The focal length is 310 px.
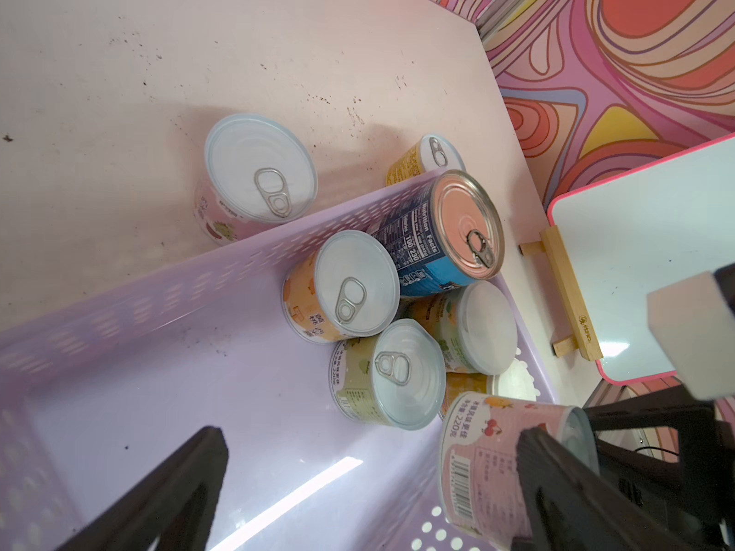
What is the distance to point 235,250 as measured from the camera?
0.160 m

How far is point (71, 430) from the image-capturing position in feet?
0.550

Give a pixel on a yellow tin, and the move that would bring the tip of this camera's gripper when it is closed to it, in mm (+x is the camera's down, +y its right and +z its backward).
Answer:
[427, 157], offset (-164, 61, -221)

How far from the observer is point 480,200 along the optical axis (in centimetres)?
25.6

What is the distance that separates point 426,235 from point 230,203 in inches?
5.13

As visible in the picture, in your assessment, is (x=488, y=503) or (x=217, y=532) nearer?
(x=488, y=503)

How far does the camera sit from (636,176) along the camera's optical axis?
0.435 meters

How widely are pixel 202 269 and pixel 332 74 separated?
0.968 ft

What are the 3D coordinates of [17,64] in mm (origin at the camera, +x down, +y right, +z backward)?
(-123, -219, -193)

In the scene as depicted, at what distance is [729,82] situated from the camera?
44.4 centimetres

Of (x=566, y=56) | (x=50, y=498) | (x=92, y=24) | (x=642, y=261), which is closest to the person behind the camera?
(x=50, y=498)

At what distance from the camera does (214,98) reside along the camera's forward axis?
0.262 meters

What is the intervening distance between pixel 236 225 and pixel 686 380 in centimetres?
23.0

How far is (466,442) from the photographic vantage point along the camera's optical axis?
173 millimetres

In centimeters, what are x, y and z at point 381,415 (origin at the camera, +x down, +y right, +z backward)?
(9.1, 1.0, -21.6)

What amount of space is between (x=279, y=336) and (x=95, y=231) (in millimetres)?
134

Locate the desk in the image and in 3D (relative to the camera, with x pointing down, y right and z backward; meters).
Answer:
(71, 120), at (-0.095, -0.194, -0.202)

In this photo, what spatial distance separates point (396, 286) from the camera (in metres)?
0.244

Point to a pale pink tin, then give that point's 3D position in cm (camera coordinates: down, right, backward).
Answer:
(257,175), at (-6.2, -7.2, -20.2)

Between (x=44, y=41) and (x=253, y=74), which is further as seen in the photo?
(x=253, y=74)
